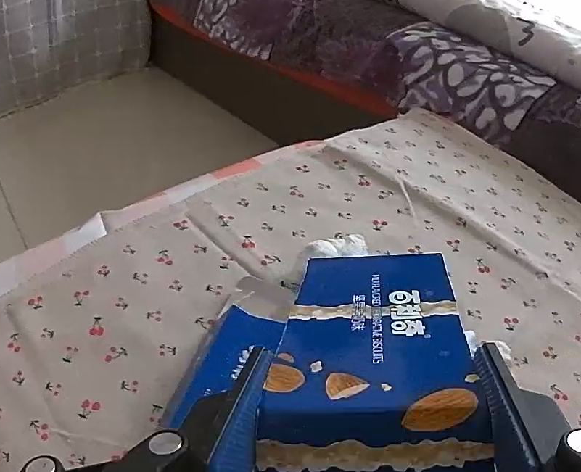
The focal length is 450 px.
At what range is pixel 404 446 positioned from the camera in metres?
0.091

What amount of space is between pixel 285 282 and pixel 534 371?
0.717 ft

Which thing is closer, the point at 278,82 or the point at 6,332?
the point at 6,332

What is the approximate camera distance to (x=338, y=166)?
489 millimetres

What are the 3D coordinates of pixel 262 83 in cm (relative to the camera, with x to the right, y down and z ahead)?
(-6.9, -33.3, 94.3)

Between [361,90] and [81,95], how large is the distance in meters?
0.874

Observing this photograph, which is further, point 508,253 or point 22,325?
point 508,253

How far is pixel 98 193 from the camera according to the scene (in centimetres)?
86.1

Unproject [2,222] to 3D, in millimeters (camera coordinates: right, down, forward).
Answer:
(-594, -31, 775)

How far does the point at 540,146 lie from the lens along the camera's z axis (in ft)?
1.751

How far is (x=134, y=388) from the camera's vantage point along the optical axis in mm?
287

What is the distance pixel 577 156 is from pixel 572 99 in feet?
0.352

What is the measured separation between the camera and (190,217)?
41.5cm

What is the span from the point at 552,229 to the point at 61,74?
4.202 ft

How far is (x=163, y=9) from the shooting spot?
110.7 cm

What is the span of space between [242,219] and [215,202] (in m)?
0.035

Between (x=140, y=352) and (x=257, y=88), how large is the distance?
2.537 feet

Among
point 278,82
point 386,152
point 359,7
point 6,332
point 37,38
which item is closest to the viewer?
point 6,332

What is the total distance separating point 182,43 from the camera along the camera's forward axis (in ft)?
3.745

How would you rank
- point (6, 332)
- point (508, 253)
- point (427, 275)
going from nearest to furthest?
1. point (427, 275)
2. point (6, 332)
3. point (508, 253)

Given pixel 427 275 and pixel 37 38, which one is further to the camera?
pixel 37 38

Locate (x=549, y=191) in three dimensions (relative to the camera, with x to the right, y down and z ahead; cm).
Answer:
(32.3, -5.9, 49.4)

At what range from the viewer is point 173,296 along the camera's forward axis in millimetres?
347
